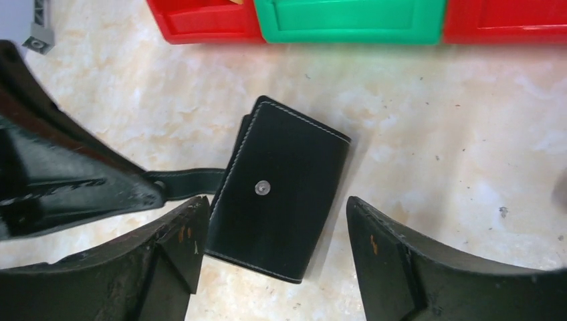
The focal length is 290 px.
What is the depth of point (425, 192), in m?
0.178
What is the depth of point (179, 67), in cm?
30.9
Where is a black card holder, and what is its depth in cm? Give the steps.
Location: (274, 196)
Opposite edges: (248, 268), (304, 115)
Span in the image = √((304 − 248)² + (268 − 115)²) = 163 px
Physical span ≈ 10.3 cm
Distance = focal length × physical span / span in the image = 290 × 10.3 / 163 = 18.3 cm
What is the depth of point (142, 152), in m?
0.316
